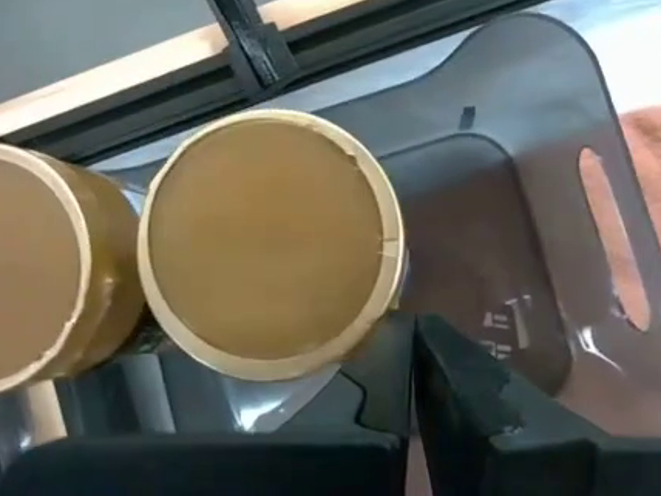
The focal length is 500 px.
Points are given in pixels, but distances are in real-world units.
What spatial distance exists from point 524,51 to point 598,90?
0.119ft

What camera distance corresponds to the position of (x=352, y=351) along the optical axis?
0.334 ft

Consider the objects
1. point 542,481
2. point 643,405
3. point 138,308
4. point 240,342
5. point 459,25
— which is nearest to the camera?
point 542,481

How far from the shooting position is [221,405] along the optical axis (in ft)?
0.722

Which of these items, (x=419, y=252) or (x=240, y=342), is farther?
(x=419, y=252)

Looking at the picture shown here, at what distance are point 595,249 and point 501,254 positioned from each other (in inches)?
1.53

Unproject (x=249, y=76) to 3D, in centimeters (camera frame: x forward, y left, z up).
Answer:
(20.7, 3.3, 7.0)

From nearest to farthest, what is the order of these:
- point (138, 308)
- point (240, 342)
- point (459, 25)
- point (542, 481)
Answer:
point (542, 481) < point (240, 342) < point (138, 308) < point (459, 25)

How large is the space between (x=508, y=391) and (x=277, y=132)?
69 millimetres

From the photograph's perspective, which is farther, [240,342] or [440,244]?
[440,244]

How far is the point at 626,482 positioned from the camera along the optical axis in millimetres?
34

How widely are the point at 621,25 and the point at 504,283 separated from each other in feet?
0.413

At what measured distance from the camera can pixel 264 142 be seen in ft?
0.353

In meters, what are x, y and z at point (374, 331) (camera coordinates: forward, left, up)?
(0.094, -0.008, -0.016)

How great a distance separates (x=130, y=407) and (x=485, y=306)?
15.7 cm

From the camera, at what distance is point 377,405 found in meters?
0.064

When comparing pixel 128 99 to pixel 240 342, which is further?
pixel 128 99

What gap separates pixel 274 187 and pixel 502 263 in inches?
5.22

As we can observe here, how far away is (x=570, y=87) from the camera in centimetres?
21.0

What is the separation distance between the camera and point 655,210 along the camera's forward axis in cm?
19.7

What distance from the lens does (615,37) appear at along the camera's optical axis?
0.210 m

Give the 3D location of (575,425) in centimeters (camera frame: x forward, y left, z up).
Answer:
(5.8, -3.0, -2.1)

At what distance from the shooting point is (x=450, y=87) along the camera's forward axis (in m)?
0.221
